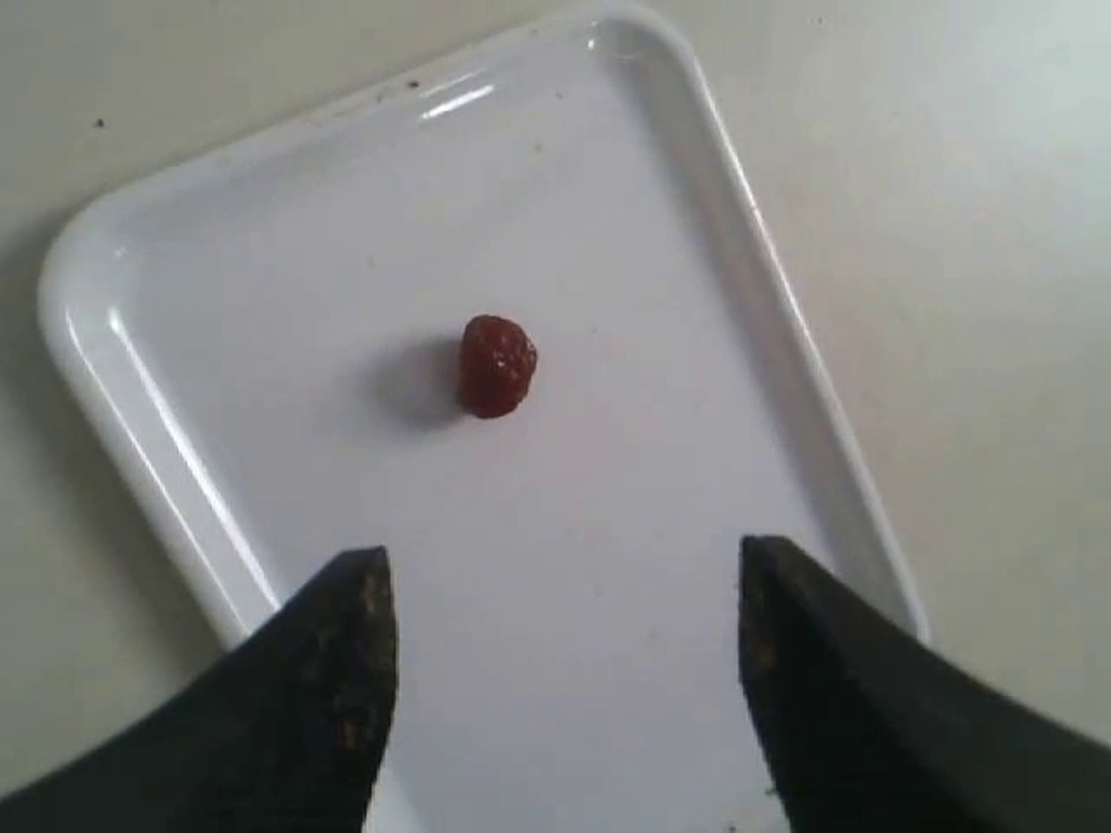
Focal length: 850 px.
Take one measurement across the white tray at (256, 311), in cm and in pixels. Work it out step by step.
Real size ≈ 20.1 cm
Edge pixels: (206, 608), (817, 356)
Apparent size = √((817 − 206)² + (608 − 356)²) = 661 px
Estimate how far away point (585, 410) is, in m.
0.26
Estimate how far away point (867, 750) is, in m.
0.08
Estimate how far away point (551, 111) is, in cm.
25.3
